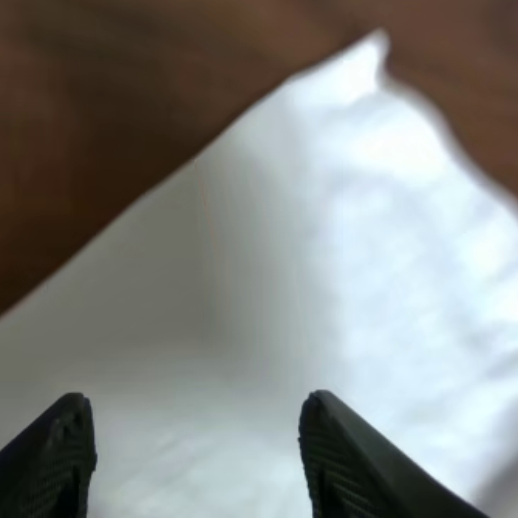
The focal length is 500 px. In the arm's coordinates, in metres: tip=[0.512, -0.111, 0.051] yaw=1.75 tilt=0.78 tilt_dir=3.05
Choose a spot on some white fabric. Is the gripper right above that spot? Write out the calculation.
White fabric: pixel (327, 263)
Spot straight below the gripper: (148, 407)
Offset right in the picture ≈ 0.059 m
Offset up in the picture ≈ 0.046 m
Picture right, in the arm's axes = (cos(yaw), sin(yaw)) = (cos(1.75), sin(1.75)) = (-0.178, 0.984)
Picture up, in the arm's axes = (-sin(yaw), cos(yaw)) = (-0.984, -0.178)
Move = offset right · picture right + offset up · picture up = 0.059 · (-0.178, 0.984) + 0.046 · (-0.984, -0.178) = (-0.056, 0.050) m
Goal = tip + move = (0.512, -0.111) + (-0.056, 0.050) = (0.456, -0.061) m
Length of the move = √((-0.056)² + 0.050²) = 0.075 m
Lined up (within 0.02 m)? 0.075 ≥ 0.02, so no
